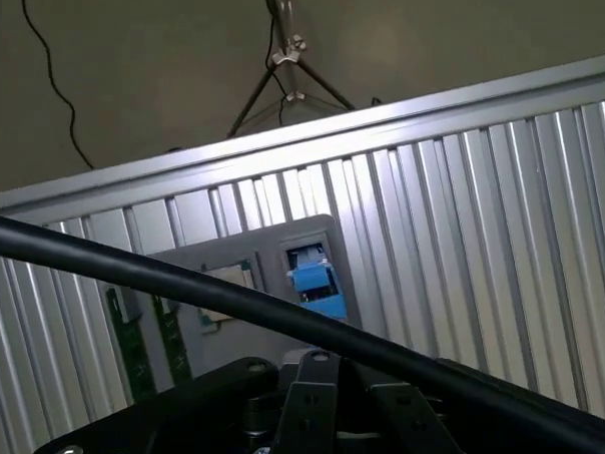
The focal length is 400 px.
The camera is separated from the spot at (569, 77) by 32.9 centimeters.
The depth at the tripod @ (285, 58) is 82.3 centimeters.
The distance between the lens and the spot at (135, 415) is 8.4 centimeters.
Relative to the camera, the spot at (583, 440) sits at a depth of 7.6 centimeters.
With the spot at (479, 283) set to zero depth, the spot at (77, 13) sits at 87.1 centimeters.
The segment joining the spot at (569, 77) and the tripod @ (285, 58) has a length of 60.3 centimeters.
Looking at the spot at (281, 47) and the spot at (485, 134), what sits nearer the lens is the spot at (485, 134).
